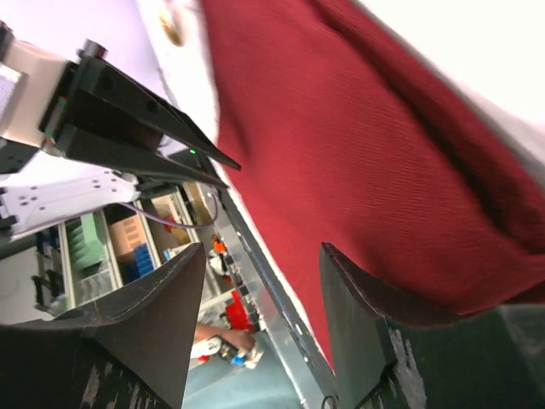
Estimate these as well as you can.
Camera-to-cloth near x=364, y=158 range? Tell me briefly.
It's roughly 13.3 cm from the lens.

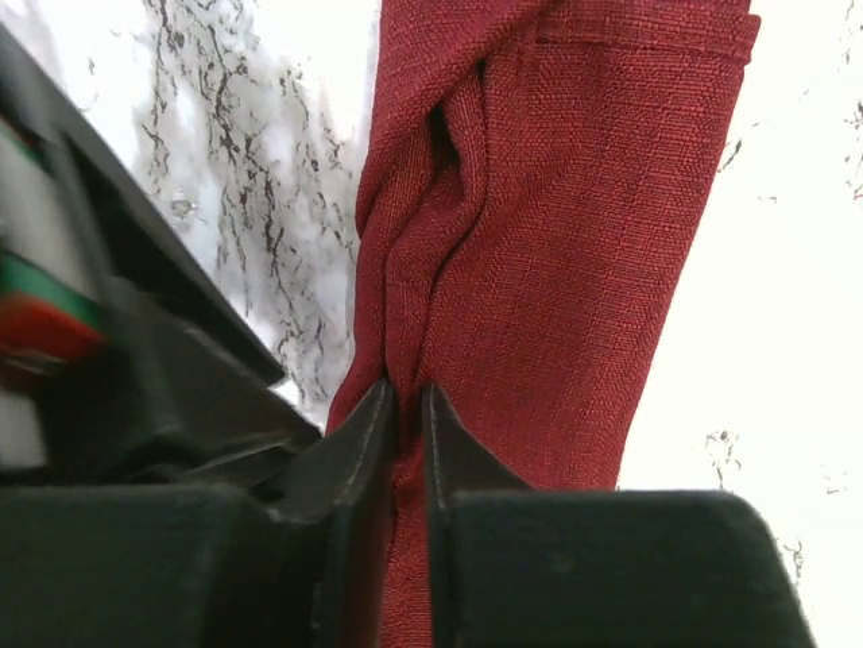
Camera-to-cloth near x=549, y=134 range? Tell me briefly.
It's roughly 11.9 cm from the lens.

